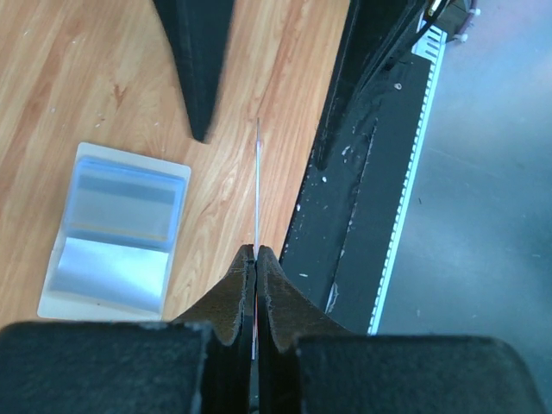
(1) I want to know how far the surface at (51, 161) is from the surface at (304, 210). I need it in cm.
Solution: 24.9 centimetres.
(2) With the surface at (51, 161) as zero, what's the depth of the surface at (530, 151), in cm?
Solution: 17.9 centimetres.
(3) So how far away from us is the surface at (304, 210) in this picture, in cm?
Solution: 40.0 centimetres.
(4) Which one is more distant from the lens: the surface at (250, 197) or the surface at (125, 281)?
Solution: The surface at (250, 197).
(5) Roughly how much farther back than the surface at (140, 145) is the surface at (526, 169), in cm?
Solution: 14.7 centimetres.
